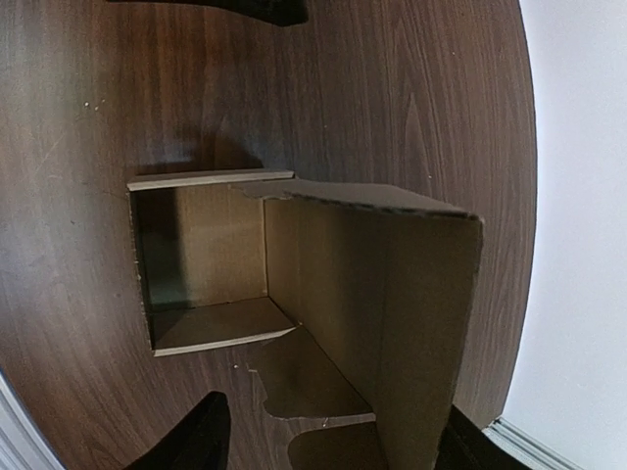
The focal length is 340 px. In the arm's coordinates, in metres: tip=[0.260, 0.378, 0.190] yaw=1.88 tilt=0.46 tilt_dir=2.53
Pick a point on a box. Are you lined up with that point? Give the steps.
Box: pixel (292, 274)
Going straight down, the gripper lands at: (231, 272)
Error right in the image ≈ 0.029 m
Error up in the image ≈ 0.012 m
Image right, in the arm's axes = (cos(yaw), sin(yaw)) = (cos(1.88), sin(1.88)) = (-0.304, 0.953)
Image up, in the arm's axes = (-sin(yaw), cos(yaw)) = (-0.953, -0.304)
Move = error right × image right + error up × image up = 0.029 × (-0.304, 0.953) + 0.012 × (-0.953, -0.304) = (-0.020, 0.024) m
New position = tip + move = (0.260, 0.378) + (-0.020, 0.024) = (0.240, 0.402) m
Length of the move = √((-0.020)² + 0.024²) = 0.031 m
Lined up (within 0.02 m)? 0.031 ≥ 0.02, so no
